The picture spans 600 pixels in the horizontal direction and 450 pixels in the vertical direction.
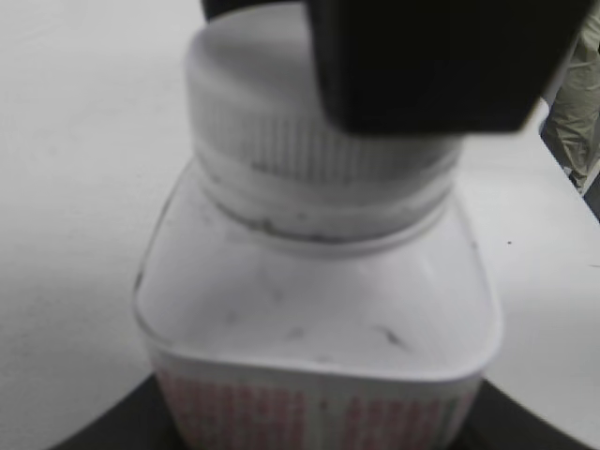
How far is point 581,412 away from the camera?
15.7cm

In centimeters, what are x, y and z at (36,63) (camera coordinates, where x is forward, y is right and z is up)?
(24.3, -14.0, 7.8)

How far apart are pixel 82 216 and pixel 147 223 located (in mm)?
23

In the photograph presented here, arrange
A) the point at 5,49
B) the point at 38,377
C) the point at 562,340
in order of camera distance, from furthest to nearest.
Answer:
1. the point at 5,49
2. the point at 562,340
3. the point at 38,377

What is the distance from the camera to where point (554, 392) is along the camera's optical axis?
0.528 feet

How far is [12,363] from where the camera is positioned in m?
0.128

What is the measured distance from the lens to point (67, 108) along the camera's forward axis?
221mm

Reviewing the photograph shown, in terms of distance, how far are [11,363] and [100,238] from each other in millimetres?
51

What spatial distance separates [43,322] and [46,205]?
52 mm

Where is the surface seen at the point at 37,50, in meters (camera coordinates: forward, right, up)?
(0.253, -0.144, 0.088)

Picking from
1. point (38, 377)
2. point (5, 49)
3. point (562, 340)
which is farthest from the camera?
point (5, 49)

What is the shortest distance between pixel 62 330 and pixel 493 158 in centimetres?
24.1

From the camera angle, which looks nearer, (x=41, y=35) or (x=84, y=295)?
(x=84, y=295)

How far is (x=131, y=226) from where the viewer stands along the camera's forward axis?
0.571 ft

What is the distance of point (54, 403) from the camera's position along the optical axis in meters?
0.122

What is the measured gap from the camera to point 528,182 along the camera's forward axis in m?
0.265

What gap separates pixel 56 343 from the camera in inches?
5.29

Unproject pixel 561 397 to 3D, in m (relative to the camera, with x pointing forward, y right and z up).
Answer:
(0.160, 0.089, -0.064)

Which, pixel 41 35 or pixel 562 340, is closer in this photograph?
pixel 562 340

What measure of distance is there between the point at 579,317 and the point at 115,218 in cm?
19.1

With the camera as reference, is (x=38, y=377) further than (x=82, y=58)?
No

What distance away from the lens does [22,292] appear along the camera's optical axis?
0.144m

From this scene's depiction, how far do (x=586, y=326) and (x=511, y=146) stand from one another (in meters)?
0.138
